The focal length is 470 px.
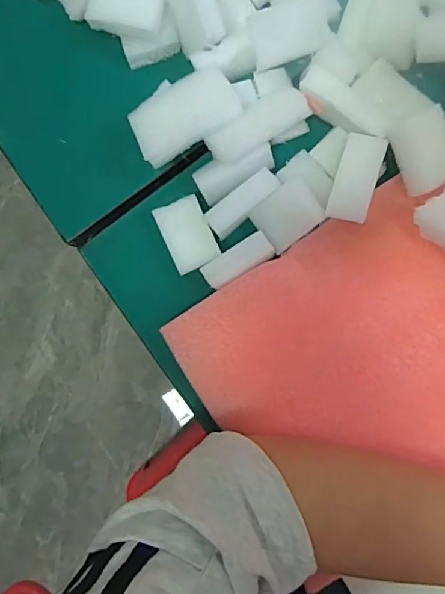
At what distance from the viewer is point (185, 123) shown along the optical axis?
27.1 cm

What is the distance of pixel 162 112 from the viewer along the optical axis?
274mm

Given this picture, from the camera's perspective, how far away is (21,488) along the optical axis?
3.546 ft

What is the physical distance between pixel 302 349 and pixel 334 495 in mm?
82

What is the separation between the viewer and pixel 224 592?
207 mm

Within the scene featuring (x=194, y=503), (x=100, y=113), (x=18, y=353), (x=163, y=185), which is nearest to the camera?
(x=194, y=503)

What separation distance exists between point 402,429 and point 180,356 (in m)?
0.135

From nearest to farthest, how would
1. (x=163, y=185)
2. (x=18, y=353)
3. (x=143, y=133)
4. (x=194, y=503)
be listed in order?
1. (x=194, y=503)
2. (x=143, y=133)
3. (x=163, y=185)
4. (x=18, y=353)

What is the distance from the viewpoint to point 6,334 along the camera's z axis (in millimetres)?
1098

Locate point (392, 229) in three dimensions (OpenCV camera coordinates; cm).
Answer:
(10.0, -4.0, 27.4)

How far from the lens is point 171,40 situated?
0.286 meters

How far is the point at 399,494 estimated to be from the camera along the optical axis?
230 mm

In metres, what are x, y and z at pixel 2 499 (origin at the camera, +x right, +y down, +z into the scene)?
(-0.475, 0.436, 1.080)

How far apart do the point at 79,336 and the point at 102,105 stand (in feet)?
2.612

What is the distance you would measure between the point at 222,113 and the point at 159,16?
0.079m

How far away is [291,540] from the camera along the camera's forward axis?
0.733 feet

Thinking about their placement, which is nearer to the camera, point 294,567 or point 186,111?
point 294,567

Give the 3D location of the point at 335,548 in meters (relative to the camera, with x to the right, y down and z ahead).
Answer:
(0.053, 0.117, 0.230)

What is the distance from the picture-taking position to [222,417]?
11.30 inches

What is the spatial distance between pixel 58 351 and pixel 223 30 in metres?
0.935

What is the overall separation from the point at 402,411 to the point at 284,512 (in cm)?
9.6

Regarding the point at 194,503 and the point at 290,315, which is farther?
the point at 290,315
